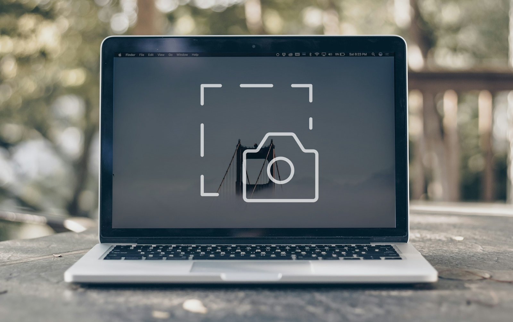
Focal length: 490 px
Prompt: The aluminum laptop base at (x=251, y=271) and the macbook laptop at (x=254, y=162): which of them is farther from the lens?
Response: macbook laptop

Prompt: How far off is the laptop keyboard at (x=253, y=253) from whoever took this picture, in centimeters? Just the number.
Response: 45.6

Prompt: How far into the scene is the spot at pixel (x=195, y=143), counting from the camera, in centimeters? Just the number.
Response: 51.0

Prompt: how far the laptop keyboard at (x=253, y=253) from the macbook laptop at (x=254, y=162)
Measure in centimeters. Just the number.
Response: 9.5

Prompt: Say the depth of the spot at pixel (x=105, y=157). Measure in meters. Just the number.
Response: 0.505

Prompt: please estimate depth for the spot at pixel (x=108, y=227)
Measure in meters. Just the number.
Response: 0.503

